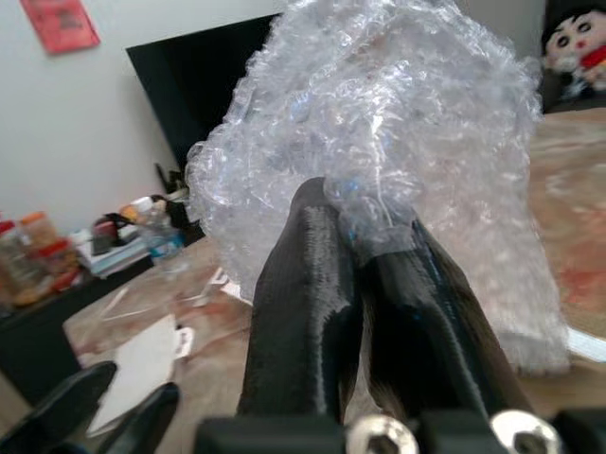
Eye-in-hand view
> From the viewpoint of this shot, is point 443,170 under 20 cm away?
yes
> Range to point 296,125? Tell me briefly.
The camera depth at point 296,125 is 10.4 cm.
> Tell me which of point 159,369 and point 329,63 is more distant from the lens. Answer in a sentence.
As for point 159,369 and point 329,63, the farther away is point 159,369.
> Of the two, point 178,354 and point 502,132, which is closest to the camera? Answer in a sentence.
Comparing how far point 178,354 and point 502,132 are from the camera, the nearer is point 502,132.
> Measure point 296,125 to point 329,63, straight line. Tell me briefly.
The 3D distance between point 296,125 and point 329,63 comes to 2.1 cm.
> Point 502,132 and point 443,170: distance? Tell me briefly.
From point 502,132 to point 443,170 it is 2.7 cm.
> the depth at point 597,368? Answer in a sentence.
Relative to the camera, point 597,368 sits at a depth of 23.7 cm.
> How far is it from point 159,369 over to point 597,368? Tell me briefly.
Point 159,369 and point 597,368 sit about 36.8 cm from each other.
